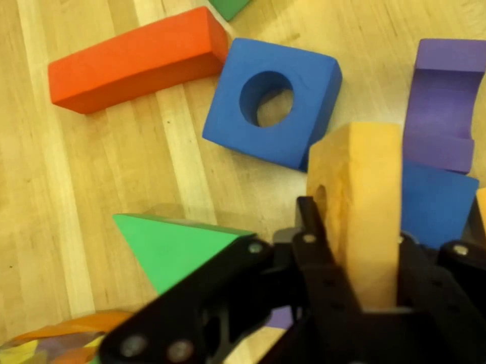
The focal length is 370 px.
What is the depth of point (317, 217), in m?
0.14
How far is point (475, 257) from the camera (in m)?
0.12
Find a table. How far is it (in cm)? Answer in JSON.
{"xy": [109, 172], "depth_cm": 33.2}
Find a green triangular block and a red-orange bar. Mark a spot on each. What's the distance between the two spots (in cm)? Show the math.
Green triangular block: pixel (179, 250), depth ≈ 26.5 cm
Red-orange bar: pixel (139, 61), depth ≈ 28.4 cm
Gap across the image ≈ 14.6 cm
Depth gap = 28.4 - 26.5 = 1.9 cm
Total distance = √(gap across the image² + depth gap²) = √(14.6² + 1.9²) = 14.7 cm
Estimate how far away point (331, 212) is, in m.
0.13
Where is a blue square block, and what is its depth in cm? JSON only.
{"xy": [309, 96], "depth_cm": 24.0}
